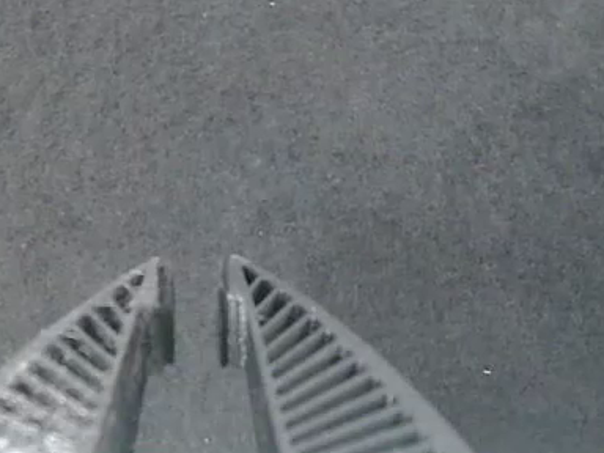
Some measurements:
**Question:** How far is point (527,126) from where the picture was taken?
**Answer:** 0.205 meters, roughly.

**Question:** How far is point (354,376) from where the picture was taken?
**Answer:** 0.107 meters, roughly.

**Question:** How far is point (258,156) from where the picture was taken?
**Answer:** 0.201 meters, roughly.

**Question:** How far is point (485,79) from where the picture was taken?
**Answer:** 0.210 meters, roughly.

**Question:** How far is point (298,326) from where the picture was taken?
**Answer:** 0.115 meters, roughly.

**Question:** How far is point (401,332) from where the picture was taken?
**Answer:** 0.184 meters, roughly.

